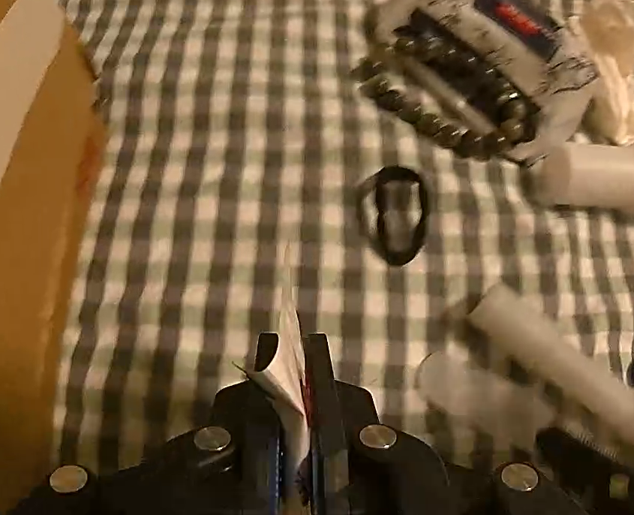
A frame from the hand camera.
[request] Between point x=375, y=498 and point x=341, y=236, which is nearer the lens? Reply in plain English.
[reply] Point x=375, y=498 is closer.
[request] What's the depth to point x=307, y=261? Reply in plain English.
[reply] Roughly 189 mm from the viewpoint.
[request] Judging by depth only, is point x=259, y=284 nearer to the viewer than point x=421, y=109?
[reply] Yes
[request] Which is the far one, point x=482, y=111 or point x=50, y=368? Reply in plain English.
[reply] Point x=482, y=111 lies farther out.
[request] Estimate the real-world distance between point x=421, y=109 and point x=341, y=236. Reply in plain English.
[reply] Around 84 mm.
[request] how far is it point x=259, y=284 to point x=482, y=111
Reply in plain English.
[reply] roughly 141 mm
